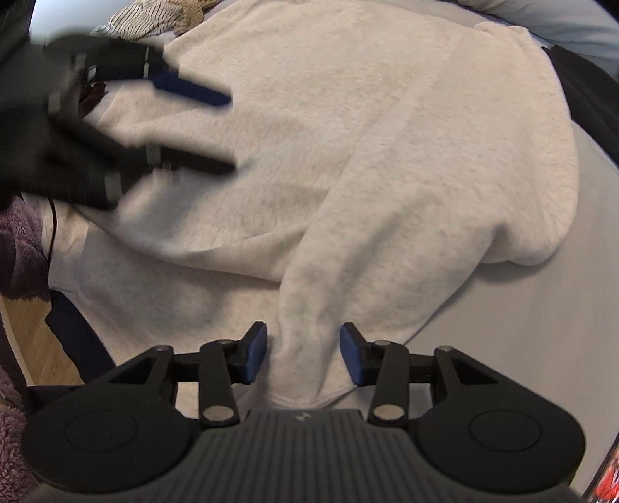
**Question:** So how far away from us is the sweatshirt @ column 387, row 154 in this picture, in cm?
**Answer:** ~15.8 centimetres

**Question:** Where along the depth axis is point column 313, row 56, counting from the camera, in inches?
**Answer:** ~10.7 inches

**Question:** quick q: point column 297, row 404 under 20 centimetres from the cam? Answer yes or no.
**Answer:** yes

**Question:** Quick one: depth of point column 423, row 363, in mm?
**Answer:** ~83 millimetres

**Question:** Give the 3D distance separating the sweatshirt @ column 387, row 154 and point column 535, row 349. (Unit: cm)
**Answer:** ~16.9 centimetres

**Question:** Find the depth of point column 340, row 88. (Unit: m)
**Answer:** ~0.243 metres

